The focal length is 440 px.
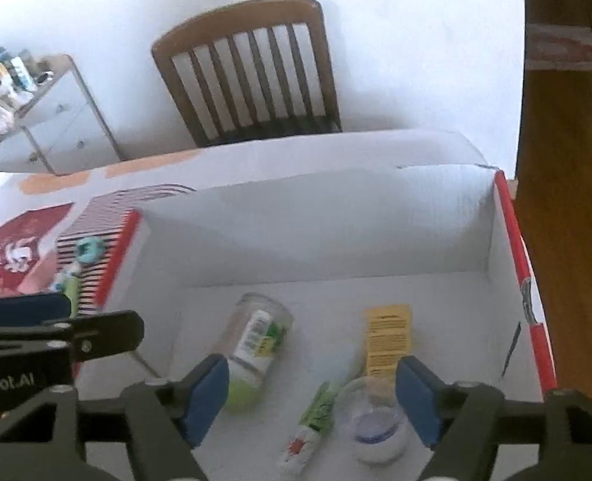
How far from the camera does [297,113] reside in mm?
1209

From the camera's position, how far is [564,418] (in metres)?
0.07

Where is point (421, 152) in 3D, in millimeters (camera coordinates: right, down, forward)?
(137, -98, 460)

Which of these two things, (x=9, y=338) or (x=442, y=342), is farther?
(x=442, y=342)

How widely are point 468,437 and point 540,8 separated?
2890 millimetres

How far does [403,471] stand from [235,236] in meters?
0.22

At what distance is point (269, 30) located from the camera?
1036 millimetres

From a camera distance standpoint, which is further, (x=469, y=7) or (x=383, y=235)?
(x=469, y=7)

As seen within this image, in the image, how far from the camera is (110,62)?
1.14m

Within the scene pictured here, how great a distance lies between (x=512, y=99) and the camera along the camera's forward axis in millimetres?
1107

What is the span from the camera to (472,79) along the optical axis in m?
1.08

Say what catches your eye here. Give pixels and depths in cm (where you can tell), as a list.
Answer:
- yellow carton [386,340]: 28.3 cm
- small clear cup [375,425]
- green-white tube [312,427]: 26.9 cm
- green lid [244,392]: 28.5 cm

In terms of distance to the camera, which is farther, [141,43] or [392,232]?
[141,43]

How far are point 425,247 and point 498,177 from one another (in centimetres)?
8.6

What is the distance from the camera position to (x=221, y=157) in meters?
0.54

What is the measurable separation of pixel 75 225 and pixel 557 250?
1291 mm

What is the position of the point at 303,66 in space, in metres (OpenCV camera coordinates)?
(0.015, -0.465, 1.101)

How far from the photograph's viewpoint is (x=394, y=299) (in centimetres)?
34.0
